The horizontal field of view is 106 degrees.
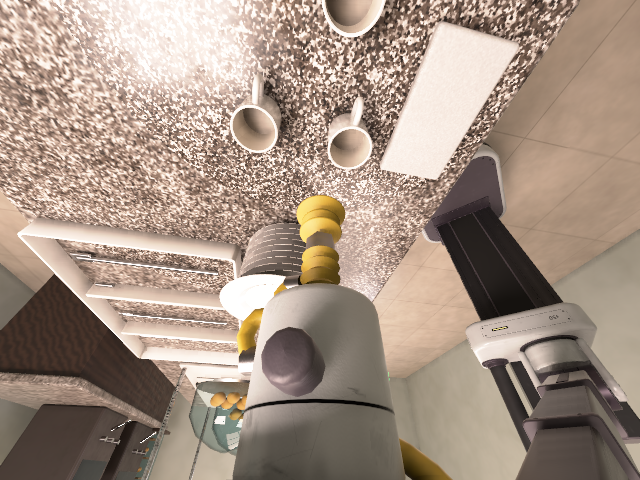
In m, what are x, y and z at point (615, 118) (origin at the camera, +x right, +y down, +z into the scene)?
(1.576, -0.648, 1.291)

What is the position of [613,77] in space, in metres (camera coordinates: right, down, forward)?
(1.405, -0.778, 1.159)

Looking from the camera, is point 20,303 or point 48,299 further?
point 20,303

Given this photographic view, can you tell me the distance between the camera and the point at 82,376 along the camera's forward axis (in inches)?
68.82

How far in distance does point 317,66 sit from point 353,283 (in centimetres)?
65.8

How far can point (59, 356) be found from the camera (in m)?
1.769

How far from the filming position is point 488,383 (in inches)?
115.48

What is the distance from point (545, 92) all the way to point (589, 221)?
122.9 cm

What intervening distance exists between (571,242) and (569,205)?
475 millimetres

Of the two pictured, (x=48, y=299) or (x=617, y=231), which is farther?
(x=48, y=299)

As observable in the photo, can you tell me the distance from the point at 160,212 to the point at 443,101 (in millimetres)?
701

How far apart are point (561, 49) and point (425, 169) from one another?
1233 millimetres

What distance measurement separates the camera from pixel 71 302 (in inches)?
80.10

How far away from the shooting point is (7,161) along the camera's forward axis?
0.541 m

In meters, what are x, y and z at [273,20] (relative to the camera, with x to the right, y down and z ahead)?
(-0.071, -0.335, 0.370)

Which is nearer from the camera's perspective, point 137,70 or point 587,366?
point 137,70

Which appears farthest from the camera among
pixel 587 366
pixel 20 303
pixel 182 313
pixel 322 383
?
pixel 20 303

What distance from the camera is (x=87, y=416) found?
6.666 ft

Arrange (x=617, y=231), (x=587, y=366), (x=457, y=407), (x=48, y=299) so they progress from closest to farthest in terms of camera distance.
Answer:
(x=587, y=366) < (x=617, y=231) < (x=48, y=299) < (x=457, y=407)

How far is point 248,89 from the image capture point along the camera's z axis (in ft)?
1.431

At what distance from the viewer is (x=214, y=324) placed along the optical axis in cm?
112.1

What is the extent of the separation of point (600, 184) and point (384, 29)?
2110 millimetres

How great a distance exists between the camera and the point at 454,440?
332.0cm
